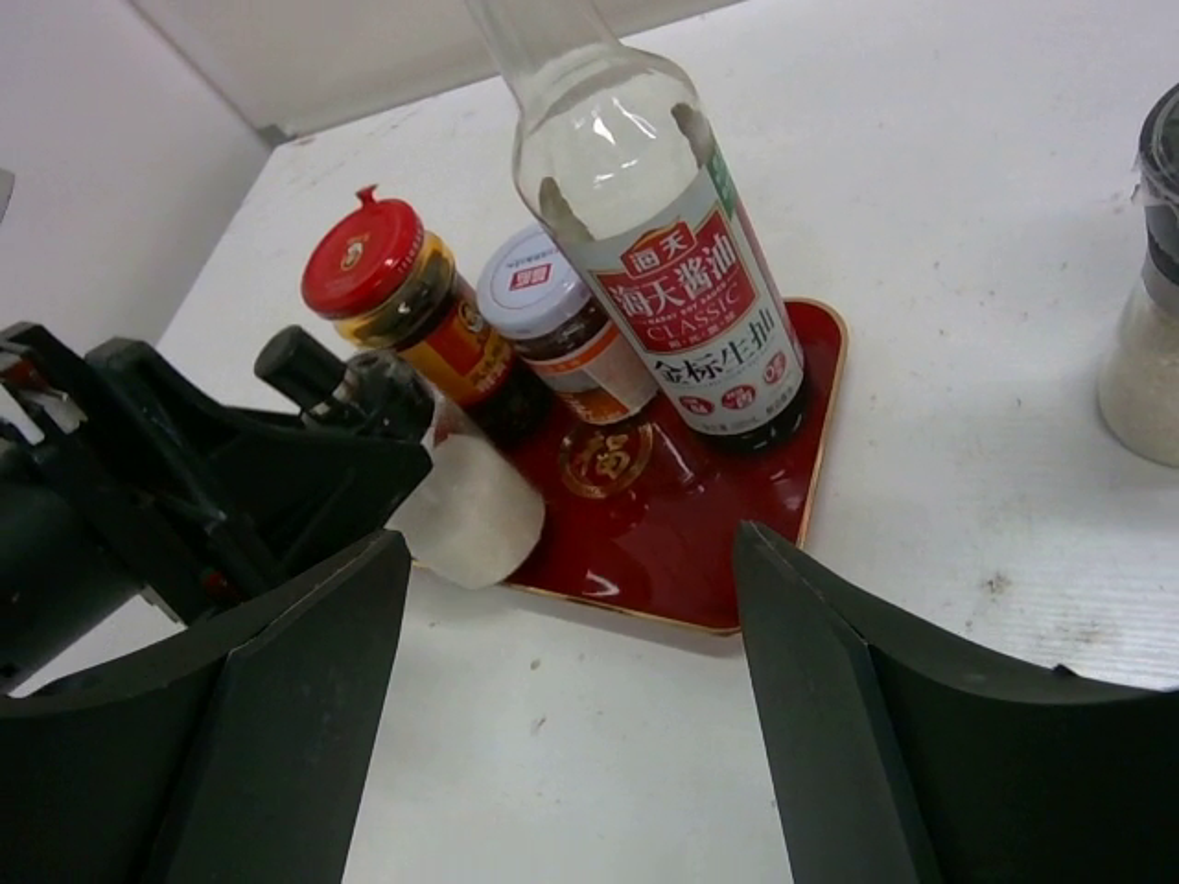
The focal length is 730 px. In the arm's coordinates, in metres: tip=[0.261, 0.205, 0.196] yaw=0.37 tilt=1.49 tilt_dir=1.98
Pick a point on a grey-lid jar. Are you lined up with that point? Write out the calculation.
Grey-lid jar: pixel (1146, 350)
Spot straight below the gripper: (791, 728)
Gap right in the picture ≈ 0.148 m
Gap up in the picture ≈ 0.088 m
Picture right, in the arm's axes = (cos(yaw), sin(yaw)) = (cos(0.37), sin(0.37)) = (0.932, 0.362)
Picture up, in the arm's axes = (-sin(yaw), cos(yaw)) = (-0.362, 0.932)
Move = gap right × picture right + gap up × picture up = 0.148 × (0.932, 0.362) + 0.088 × (-0.362, 0.932) = (0.106, 0.136) m
New position = tip + move = (0.261, 0.205) + (0.106, 0.136) = (0.367, 0.341) m
Distance to move = √(0.106² + 0.136²) = 0.172 m
Lined up (within 0.02 m)? 0.172 ≥ 0.02, so no
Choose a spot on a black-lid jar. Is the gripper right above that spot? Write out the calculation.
Black-lid jar: pixel (461, 501)
Spot straight below the gripper: (791, 728)
Gap right in the picture ≈ -0.106 m
Gap up in the picture ≈ 0.091 m
Picture right, in the arm's axes = (cos(yaw), sin(yaw)) = (cos(0.37), sin(0.37)) = (0.932, 0.362)
Picture up, in the arm's axes = (-sin(yaw), cos(yaw)) = (-0.362, 0.932)
Move = gap right × picture right + gap up × picture up = -0.106 × (0.932, 0.362) + 0.091 × (-0.362, 0.932) = (-0.132, 0.046) m
New position = tip + move = (0.261, 0.205) + (-0.132, 0.046) = (0.129, 0.251) m
Distance to move = √((-0.132)² + 0.046²) = 0.140 m
Lined up (within 0.02 m)? 0.140 ≥ 0.02, so no
